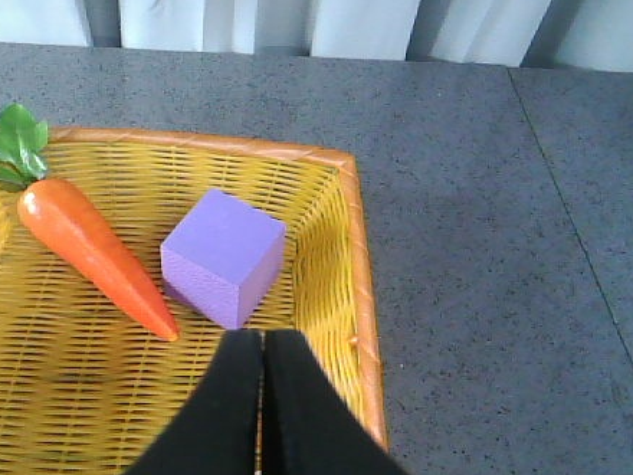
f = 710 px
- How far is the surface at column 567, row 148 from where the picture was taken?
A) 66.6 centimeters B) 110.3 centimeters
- A
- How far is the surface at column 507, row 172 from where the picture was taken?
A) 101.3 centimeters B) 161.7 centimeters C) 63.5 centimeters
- C
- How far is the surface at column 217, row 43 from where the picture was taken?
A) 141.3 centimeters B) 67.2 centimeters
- B
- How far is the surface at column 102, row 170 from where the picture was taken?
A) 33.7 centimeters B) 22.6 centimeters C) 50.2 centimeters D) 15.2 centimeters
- C
